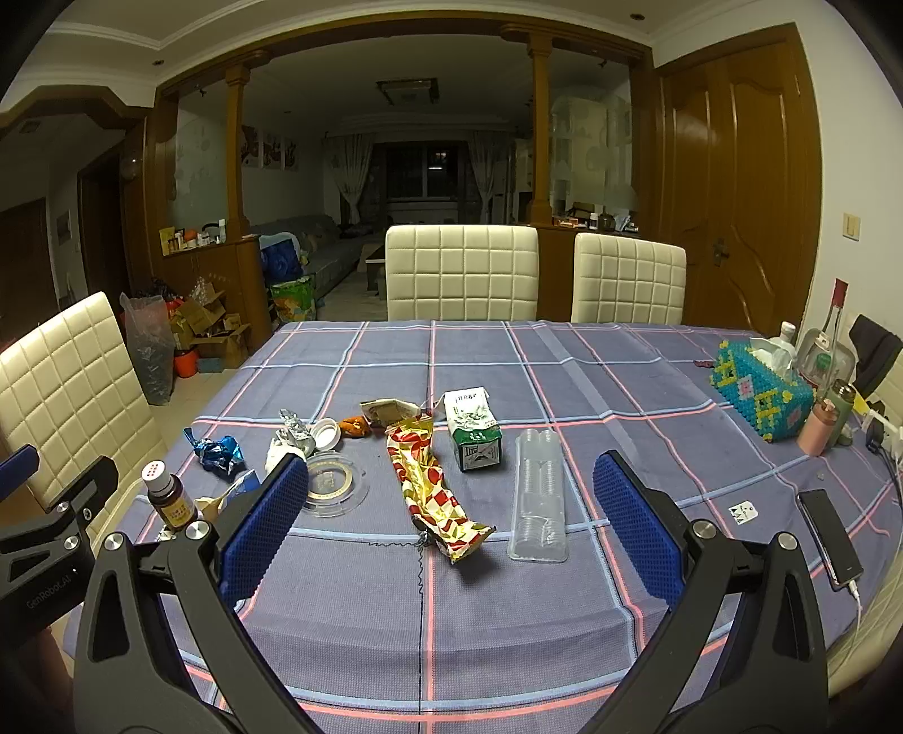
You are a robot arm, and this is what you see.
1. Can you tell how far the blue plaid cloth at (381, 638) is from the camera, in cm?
around 19.3 cm
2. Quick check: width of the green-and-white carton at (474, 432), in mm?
around 53 mm
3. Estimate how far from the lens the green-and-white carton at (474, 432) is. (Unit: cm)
around 37.0 cm
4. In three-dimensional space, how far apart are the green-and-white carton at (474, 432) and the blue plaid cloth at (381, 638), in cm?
around 23.2 cm
